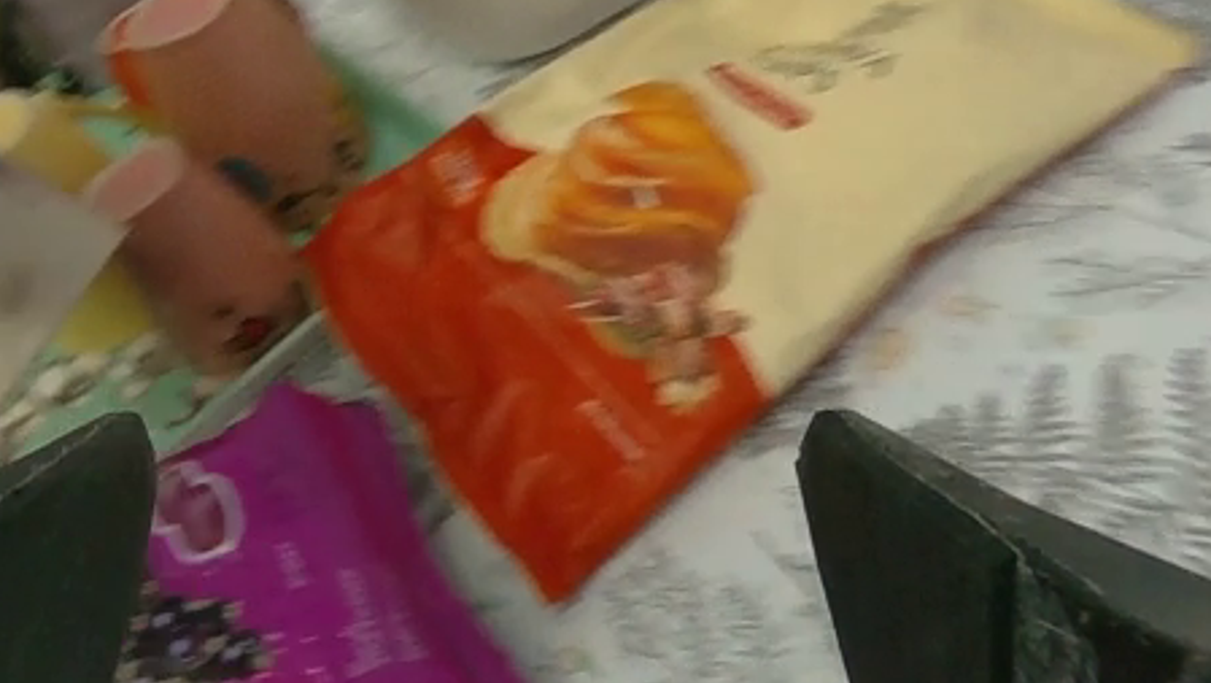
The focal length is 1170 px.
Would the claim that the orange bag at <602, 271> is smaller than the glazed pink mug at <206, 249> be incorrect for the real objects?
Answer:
yes
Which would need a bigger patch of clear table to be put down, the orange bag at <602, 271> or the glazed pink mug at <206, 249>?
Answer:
the orange bag
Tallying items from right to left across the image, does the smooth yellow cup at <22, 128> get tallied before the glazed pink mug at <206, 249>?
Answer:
no
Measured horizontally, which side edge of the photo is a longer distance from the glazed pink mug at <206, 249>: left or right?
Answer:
right
